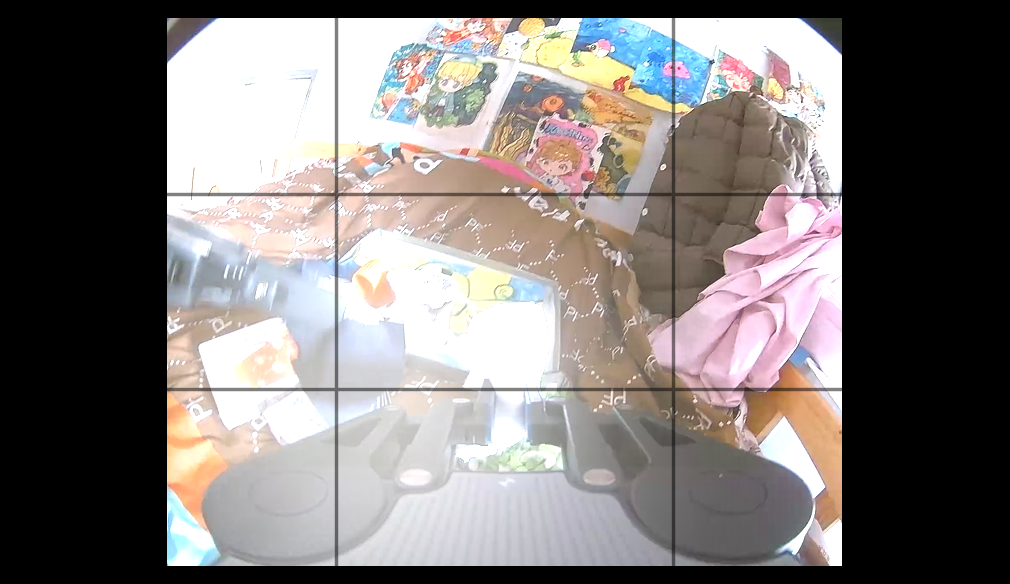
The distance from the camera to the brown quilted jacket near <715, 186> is 55cm.
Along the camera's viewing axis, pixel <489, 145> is 102cm out.
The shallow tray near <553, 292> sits 55cm from the camera.
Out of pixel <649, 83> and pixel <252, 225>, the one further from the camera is pixel <649, 83>.
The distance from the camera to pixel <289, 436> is 20cm.
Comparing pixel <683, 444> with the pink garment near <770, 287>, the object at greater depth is the pink garment near <770, 287>.
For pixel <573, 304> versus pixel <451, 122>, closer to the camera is pixel <573, 304>.
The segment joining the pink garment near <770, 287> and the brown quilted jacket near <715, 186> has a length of 35cm.
